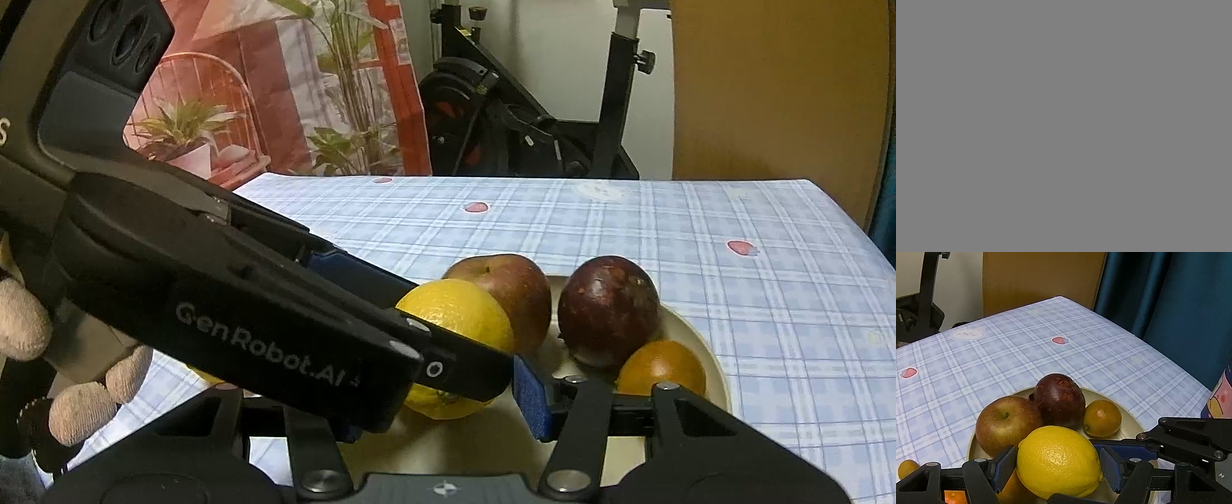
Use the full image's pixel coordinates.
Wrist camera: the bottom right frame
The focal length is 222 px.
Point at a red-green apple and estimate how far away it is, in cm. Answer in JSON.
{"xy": [1006, 424], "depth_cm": 18.2}
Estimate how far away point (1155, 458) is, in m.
0.141
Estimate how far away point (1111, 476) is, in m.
0.111
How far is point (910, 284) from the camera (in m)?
0.880
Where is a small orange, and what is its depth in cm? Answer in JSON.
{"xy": [1102, 418], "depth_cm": 23.1}
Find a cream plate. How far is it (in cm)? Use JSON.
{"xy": [1131, 418], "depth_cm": 25.2}
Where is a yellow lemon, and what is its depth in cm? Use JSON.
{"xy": [1058, 461], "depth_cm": 12.8}
